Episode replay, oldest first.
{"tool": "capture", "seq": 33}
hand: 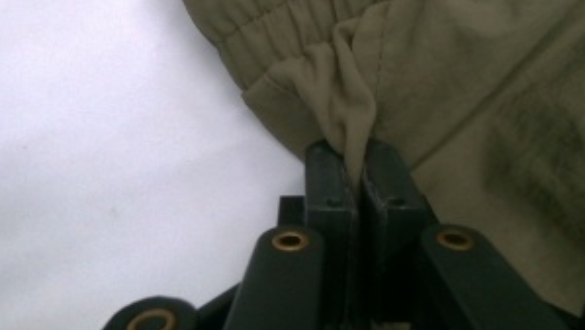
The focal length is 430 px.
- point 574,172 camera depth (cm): 9.6
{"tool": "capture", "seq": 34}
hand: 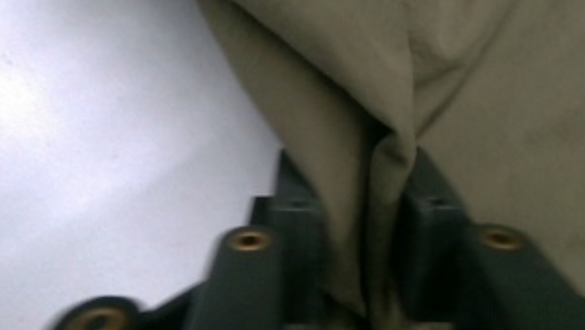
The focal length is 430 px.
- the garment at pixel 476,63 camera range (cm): 12.6
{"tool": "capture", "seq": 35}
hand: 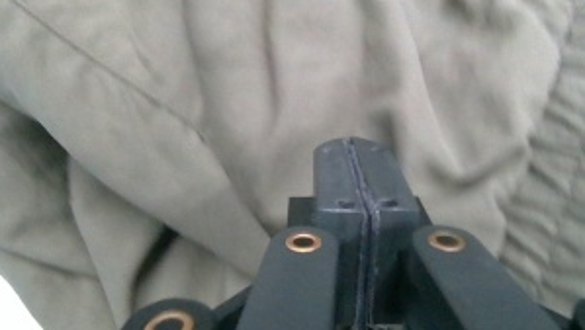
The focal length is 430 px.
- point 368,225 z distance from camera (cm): 8.0
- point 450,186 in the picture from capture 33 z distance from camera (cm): 10.1
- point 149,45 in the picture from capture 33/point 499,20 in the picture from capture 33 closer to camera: point 499,20 in the picture from capture 33
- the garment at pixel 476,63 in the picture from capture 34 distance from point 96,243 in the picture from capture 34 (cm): 11.7
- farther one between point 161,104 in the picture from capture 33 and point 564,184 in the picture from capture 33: point 161,104 in the picture from capture 33
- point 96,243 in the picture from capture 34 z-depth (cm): 10.7
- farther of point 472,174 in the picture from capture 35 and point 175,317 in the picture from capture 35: point 472,174 in the picture from capture 35
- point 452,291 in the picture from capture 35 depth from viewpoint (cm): 6.1
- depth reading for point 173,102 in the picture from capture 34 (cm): 11.9
